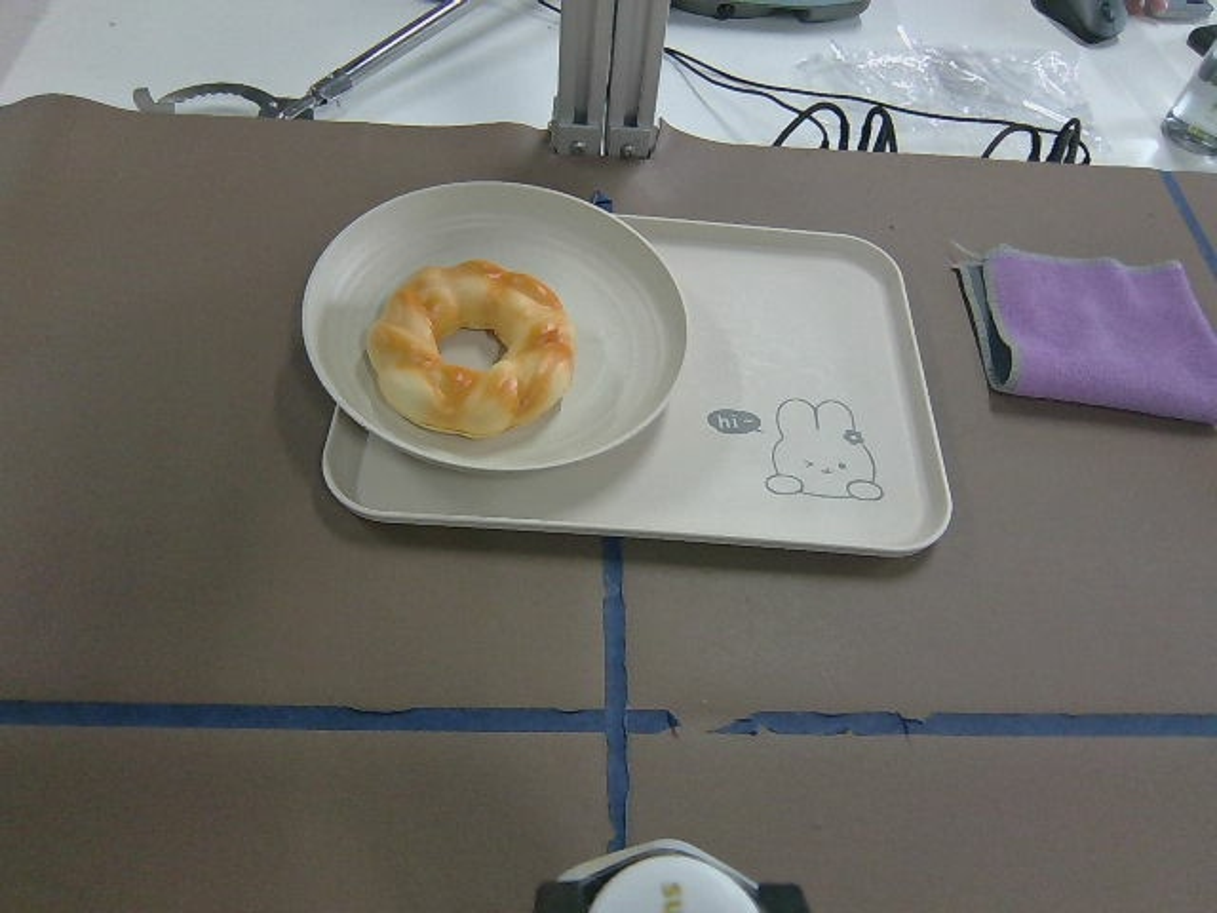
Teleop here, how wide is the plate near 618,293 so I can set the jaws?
About 196 millimeters across.

